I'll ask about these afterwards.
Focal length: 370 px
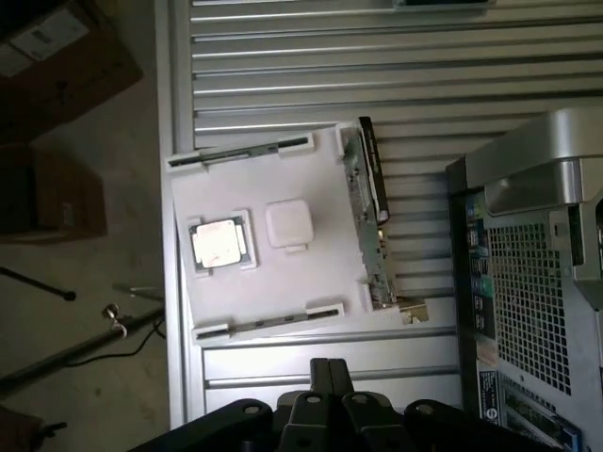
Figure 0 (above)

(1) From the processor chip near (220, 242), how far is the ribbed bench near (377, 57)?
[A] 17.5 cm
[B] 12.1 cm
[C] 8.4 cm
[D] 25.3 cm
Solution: D
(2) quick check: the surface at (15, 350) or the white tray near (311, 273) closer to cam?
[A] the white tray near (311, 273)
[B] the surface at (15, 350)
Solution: A
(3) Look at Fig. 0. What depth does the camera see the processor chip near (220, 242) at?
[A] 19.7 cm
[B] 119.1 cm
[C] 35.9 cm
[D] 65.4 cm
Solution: C
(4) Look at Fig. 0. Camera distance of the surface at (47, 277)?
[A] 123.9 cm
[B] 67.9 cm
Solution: A
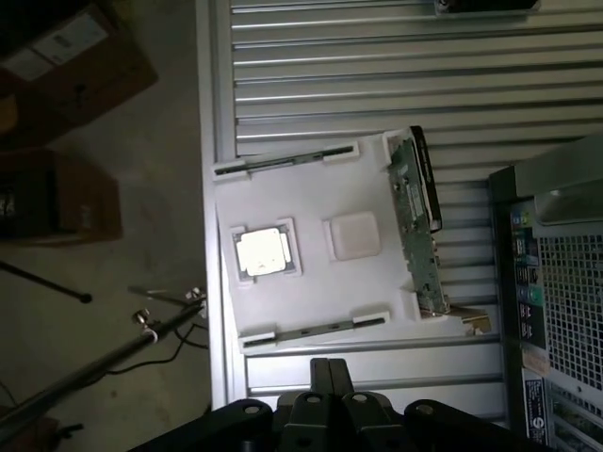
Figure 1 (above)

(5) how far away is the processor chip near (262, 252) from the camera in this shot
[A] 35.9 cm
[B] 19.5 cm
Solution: A
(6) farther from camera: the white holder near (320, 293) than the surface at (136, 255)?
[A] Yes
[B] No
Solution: B
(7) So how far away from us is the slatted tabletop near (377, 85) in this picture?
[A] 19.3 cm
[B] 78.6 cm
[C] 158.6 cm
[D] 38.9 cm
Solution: D
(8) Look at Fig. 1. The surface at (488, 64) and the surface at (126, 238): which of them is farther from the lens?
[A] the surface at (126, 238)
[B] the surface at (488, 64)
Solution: A
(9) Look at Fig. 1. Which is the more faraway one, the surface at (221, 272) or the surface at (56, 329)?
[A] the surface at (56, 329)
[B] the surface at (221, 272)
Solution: A
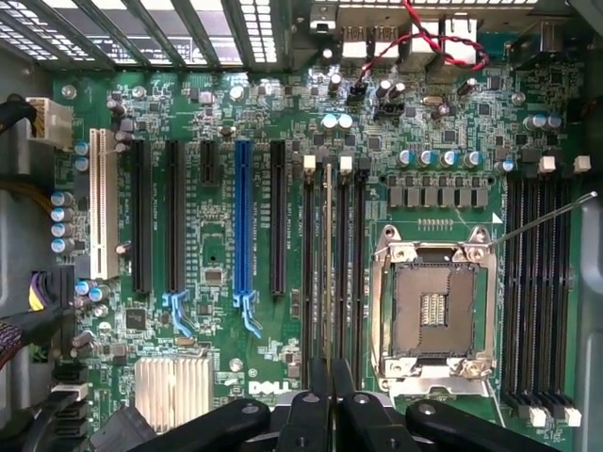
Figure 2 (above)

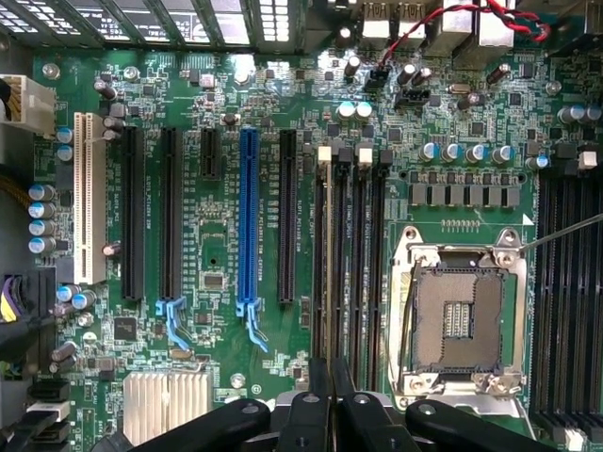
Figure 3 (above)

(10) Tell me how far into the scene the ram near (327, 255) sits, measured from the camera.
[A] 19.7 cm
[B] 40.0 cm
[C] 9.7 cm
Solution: A
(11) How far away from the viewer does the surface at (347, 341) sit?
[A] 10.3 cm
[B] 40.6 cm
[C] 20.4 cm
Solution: C
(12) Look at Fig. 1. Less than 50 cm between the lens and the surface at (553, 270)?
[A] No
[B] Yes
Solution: B
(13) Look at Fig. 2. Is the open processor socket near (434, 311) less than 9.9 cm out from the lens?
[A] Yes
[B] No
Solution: B
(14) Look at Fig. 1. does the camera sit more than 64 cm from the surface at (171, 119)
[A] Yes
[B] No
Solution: A
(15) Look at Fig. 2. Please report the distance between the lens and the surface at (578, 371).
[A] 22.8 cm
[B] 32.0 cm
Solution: A
